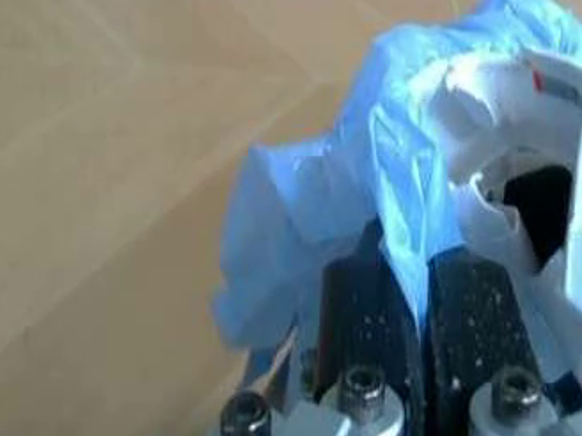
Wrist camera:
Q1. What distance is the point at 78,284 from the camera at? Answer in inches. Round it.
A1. 19 in

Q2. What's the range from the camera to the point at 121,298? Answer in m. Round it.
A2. 0.49 m

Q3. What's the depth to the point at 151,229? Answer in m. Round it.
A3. 0.53 m

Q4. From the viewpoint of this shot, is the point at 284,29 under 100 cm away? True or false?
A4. true

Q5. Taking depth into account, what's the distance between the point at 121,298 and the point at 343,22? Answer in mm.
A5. 389 mm

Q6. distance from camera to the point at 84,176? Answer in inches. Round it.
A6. 22 in

